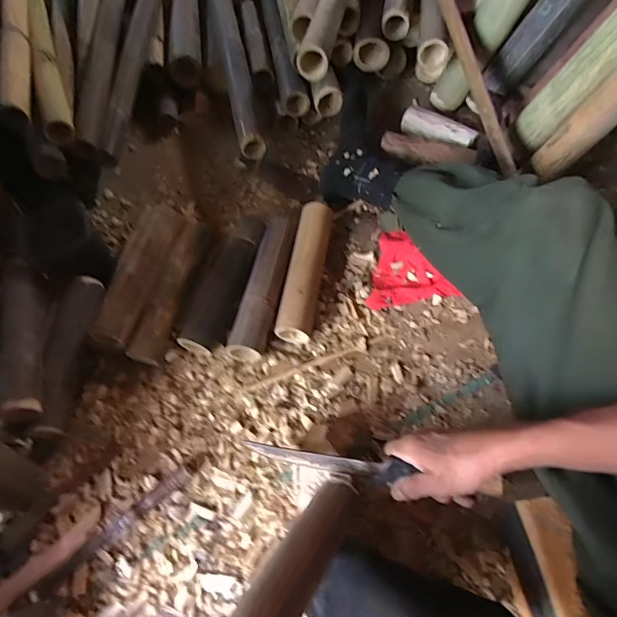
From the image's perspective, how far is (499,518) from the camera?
53.0 centimetres

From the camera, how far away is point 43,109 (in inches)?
27.50

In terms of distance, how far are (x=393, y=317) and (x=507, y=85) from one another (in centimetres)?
55.1

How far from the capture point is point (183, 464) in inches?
23.83

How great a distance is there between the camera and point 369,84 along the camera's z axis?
0.91 meters

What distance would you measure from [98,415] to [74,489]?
0.11 metres

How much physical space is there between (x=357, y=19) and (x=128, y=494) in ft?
3.15

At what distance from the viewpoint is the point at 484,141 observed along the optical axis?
0.75 m

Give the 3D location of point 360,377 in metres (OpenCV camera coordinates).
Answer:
(0.081, 0.108, 0.646)

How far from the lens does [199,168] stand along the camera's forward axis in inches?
35.20

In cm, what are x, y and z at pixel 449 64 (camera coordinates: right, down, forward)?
(30.1, -52.1, 87.6)

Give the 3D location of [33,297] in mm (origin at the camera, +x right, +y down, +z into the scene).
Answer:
(-433, -18, 647)

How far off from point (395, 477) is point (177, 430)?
1.110 feet

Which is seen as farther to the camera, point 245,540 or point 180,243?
point 180,243

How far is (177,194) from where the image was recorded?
0.87 m

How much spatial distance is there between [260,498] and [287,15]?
3.027 ft

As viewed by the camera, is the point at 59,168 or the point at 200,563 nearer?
the point at 200,563

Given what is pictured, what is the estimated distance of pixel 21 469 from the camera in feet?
1.84

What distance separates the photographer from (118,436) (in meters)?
0.63

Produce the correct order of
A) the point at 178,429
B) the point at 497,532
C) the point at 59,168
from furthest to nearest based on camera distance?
1. the point at 59,168
2. the point at 178,429
3. the point at 497,532

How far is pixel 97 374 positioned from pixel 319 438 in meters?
0.40

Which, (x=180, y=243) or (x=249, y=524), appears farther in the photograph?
(x=180, y=243)

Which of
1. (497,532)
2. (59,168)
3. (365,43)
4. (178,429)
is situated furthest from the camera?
(365,43)
